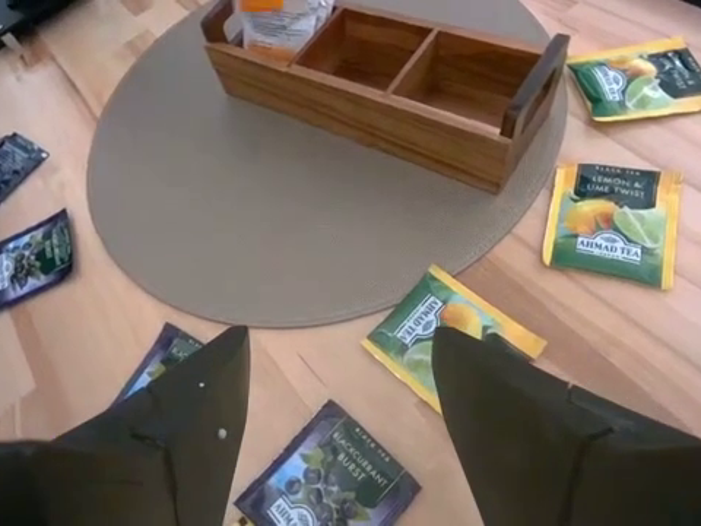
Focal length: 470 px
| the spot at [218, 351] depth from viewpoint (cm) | 9 |
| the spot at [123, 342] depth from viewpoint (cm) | 30 |
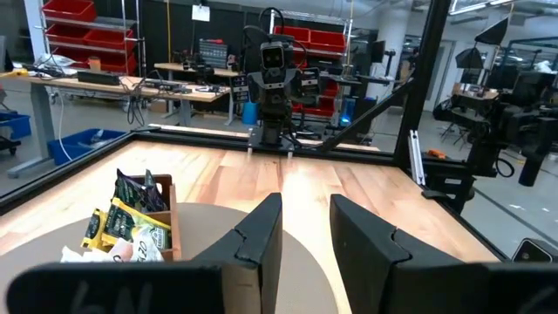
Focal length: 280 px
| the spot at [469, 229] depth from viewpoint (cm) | 50 |
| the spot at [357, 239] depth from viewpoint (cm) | 8 |
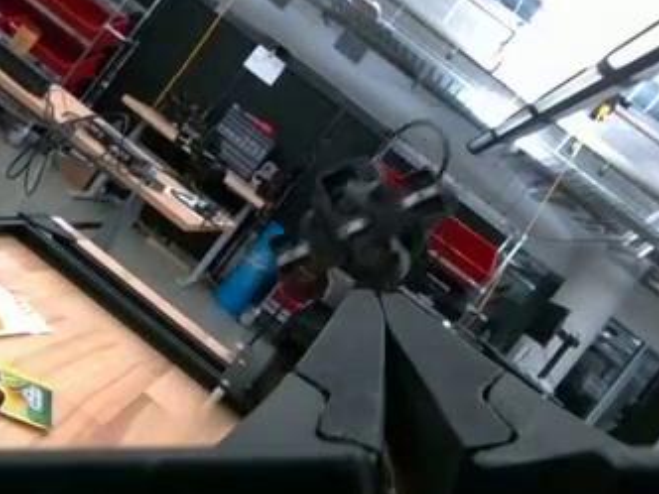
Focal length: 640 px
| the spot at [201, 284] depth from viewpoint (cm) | 426 |
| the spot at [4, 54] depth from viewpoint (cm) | 216 |
